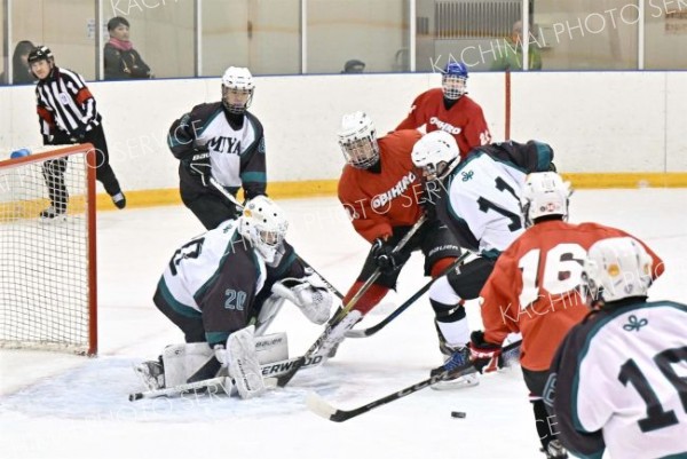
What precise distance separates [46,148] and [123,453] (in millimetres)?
8441

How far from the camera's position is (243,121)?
12734 millimetres

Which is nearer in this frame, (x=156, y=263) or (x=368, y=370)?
(x=368, y=370)

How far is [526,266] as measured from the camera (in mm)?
7258

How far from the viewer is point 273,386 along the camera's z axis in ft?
32.3

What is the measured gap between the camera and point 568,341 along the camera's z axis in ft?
18.3

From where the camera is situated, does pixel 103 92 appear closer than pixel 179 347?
No

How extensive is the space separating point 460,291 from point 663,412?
15.0ft

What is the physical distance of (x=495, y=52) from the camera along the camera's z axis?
20187mm

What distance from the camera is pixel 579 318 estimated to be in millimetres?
7133

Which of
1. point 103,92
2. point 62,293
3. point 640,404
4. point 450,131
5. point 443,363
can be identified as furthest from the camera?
point 103,92

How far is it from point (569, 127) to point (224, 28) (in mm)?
2376

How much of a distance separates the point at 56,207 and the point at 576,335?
7.67 m

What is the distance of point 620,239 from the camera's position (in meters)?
5.56

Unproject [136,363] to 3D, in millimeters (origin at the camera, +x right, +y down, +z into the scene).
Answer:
(-732, 474, 10578)

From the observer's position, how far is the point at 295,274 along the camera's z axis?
10.2 m

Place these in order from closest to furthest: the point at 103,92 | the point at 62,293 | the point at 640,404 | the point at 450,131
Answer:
the point at 640,404
the point at 62,293
the point at 450,131
the point at 103,92

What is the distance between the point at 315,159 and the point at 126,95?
1717 mm

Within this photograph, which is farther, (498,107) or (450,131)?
(498,107)

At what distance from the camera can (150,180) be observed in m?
18.3

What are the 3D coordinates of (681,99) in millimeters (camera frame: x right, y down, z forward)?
(2223, -858, 19625)

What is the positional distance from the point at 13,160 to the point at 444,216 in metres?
1.65

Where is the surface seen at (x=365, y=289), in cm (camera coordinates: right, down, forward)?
(8, 21, 1066)
